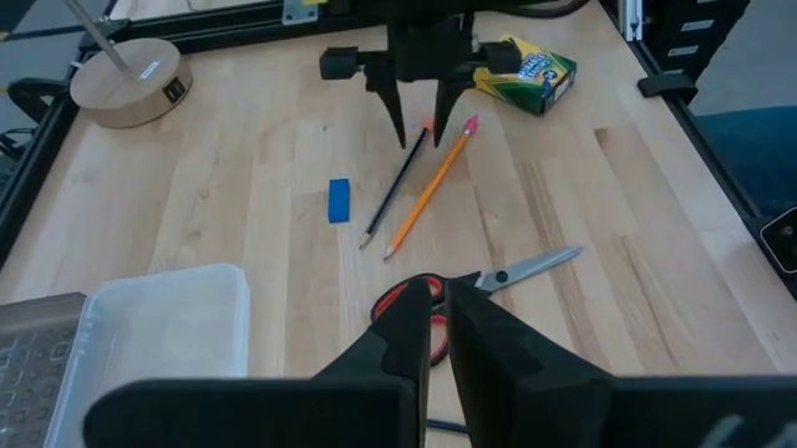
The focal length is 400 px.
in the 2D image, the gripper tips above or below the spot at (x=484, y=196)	Below.
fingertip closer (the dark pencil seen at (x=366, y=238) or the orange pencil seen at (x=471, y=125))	The dark pencil.
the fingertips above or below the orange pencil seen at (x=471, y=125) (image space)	Below.
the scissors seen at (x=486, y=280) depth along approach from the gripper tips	21.6 centimeters.
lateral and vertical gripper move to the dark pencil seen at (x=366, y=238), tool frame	4.4 centimeters left, then 8.5 centimeters down.
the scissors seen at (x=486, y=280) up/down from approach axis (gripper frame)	10.6 centimeters down.
